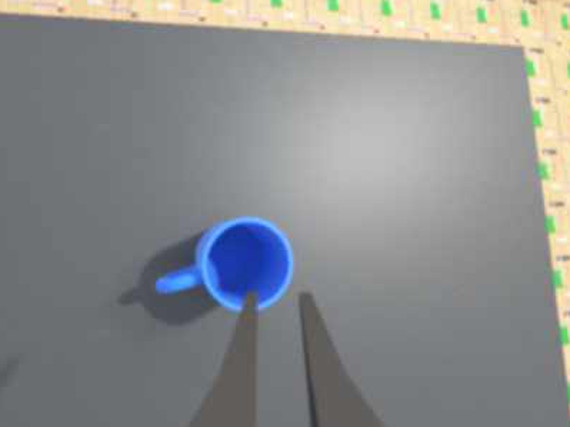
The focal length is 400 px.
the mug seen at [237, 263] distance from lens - 38.7 centimetres
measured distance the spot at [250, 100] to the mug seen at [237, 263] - 16.6 centimetres
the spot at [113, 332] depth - 35.7 centimetres
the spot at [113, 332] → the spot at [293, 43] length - 33.8 centimetres
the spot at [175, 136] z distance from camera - 38.0 centimetres
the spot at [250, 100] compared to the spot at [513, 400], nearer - the spot at [250, 100]
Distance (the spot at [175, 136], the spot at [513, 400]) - 47.0 centimetres
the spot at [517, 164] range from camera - 49.1 centimetres
